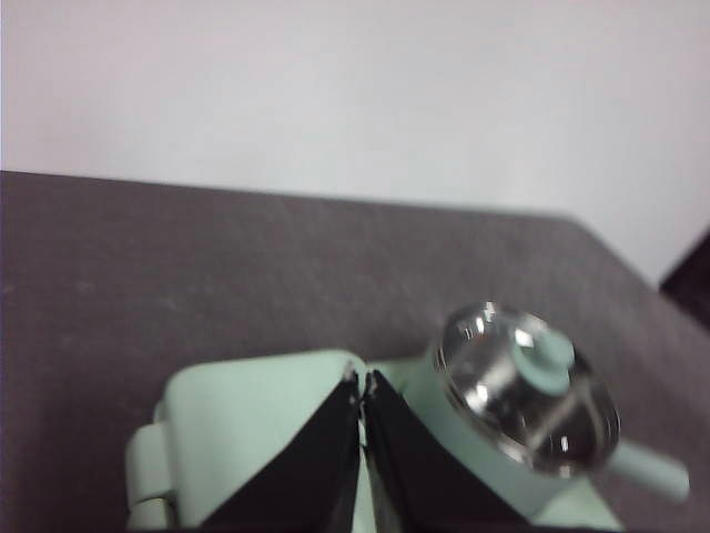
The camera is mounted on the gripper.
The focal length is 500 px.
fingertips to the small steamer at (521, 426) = 385 millimeters.
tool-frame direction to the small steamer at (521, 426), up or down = Down.
